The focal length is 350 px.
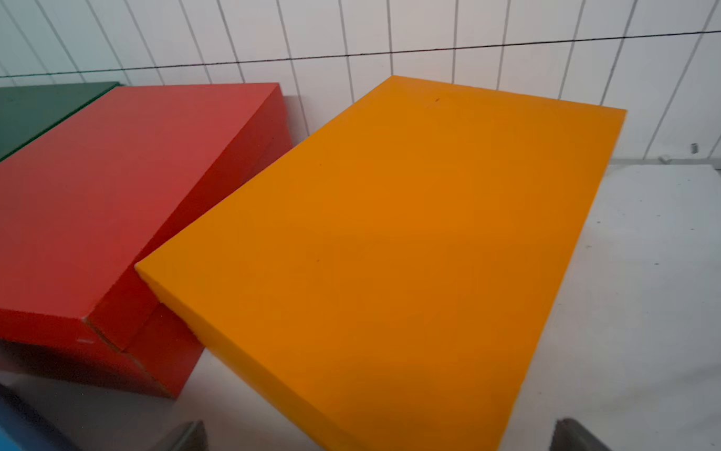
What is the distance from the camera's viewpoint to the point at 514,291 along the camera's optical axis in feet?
0.636

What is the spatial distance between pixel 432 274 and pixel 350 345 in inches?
2.49

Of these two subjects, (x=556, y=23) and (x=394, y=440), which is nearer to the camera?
(x=394, y=440)

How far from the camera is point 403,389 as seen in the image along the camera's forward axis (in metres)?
0.164

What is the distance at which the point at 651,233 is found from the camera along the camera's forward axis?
36.2 cm

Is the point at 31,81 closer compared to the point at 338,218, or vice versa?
the point at 338,218

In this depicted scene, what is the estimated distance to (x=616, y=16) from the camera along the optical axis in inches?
14.98

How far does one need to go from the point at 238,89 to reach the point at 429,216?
13.46 inches

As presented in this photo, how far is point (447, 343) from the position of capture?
0.584ft

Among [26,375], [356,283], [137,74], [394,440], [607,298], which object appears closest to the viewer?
[394,440]

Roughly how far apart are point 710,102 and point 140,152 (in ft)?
2.150

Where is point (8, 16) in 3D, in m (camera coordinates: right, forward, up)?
(-0.490, 0.532, 0.271)

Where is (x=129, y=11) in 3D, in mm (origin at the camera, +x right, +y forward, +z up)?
(-302, 492, 261)

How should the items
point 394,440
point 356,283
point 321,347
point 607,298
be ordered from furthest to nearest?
point 607,298
point 356,283
point 321,347
point 394,440

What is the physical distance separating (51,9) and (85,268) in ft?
1.475

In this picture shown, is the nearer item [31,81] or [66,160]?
[66,160]

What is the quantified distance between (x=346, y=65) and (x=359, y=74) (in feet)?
0.066

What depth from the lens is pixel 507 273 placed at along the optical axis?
0.667 ft

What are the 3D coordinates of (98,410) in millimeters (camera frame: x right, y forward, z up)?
(-225, 312, -150)

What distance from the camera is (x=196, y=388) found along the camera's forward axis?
1.029 ft

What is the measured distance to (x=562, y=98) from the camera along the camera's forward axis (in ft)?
1.448

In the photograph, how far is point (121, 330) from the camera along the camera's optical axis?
25.3 centimetres

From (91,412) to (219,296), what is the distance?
200 millimetres
